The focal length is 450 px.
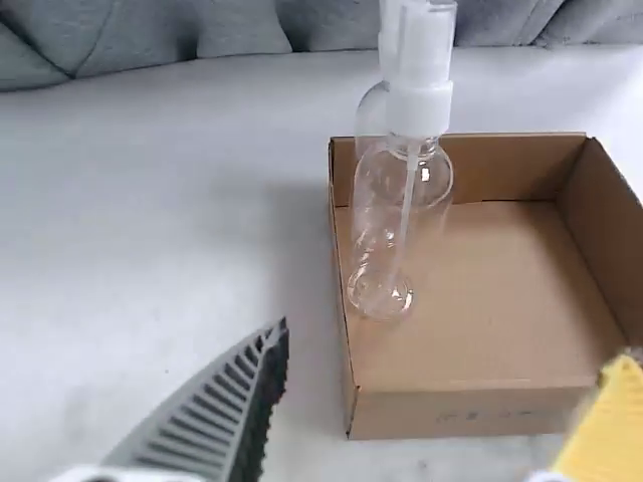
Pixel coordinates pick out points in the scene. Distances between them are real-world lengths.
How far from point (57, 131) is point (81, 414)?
0.24 m

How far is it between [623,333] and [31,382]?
0.989ft

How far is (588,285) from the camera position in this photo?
0.26 m

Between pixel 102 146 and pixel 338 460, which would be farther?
pixel 102 146

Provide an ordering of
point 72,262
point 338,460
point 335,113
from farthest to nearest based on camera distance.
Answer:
point 335,113 > point 72,262 > point 338,460

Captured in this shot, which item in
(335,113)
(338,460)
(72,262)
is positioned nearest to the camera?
(338,460)

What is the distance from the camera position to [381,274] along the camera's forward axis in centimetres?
23.8

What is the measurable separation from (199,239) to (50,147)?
6.12 inches

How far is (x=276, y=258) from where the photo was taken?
268 millimetres

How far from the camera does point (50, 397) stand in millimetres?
215

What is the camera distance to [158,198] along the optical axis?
0.30m

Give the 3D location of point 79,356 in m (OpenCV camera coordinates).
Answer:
(-0.121, 0.056, 0.228)

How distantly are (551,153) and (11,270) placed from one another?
329 millimetres

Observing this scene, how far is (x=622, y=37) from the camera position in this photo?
1.451ft

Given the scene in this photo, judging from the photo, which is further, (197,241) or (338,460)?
(197,241)

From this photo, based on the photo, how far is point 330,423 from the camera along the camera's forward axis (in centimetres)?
20.5

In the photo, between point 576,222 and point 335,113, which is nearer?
point 576,222

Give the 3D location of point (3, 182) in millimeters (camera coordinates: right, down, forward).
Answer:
(-220, -43, 314)

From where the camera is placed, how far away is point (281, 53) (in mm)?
416

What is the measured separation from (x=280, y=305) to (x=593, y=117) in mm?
305

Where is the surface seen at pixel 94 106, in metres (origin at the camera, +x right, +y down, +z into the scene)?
(-0.186, -0.113, 0.373)

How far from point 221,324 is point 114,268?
7.8 centimetres

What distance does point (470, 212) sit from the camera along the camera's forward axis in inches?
11.77
